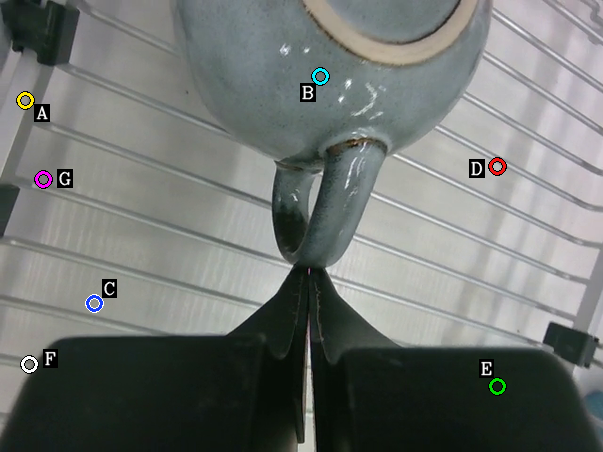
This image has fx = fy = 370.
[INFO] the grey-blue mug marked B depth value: 8.5cm.
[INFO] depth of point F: 18.7cm.
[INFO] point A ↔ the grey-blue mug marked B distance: 10.0cm.
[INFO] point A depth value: 11.8cm.
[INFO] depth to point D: 26.0cm.
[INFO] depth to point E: 3.1cm.
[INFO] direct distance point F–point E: 23.0cm.
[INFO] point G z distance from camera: 18.0cm.
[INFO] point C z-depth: 19.3cm.
